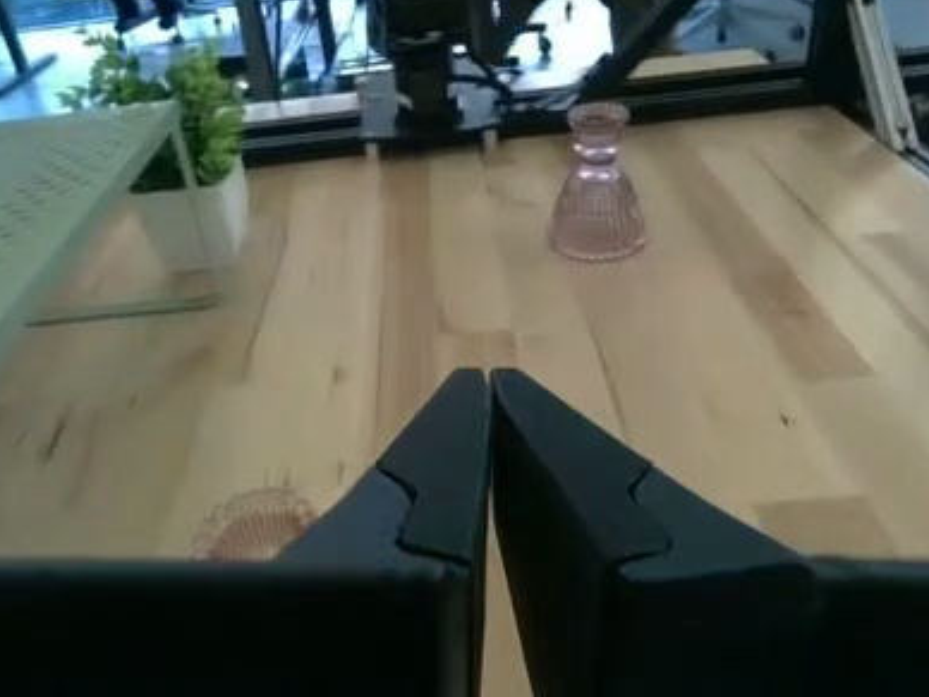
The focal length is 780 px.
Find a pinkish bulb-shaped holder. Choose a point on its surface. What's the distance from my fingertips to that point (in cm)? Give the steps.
Where the fingertips would meet: at (491, 409), depth ≈ 11.0 cm
Pinkish bulb-shaped holder: at (597, 214), depth ≈ 52.3 cm
Ahead = object depth − fingertip depth = 52.3 − 11.0 = 41.3 cm
Right of the fingertips ≈ 11.0 cm
Down from the fingertips ≈ -5.9 cm
Distance = √(ahead² + right² + down²) = √(41.3² + 11.0² + (-5.9)²) = 43.1 cm
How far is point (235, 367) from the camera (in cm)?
47.0
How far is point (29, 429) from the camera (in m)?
0.441
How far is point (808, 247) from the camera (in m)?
0.507
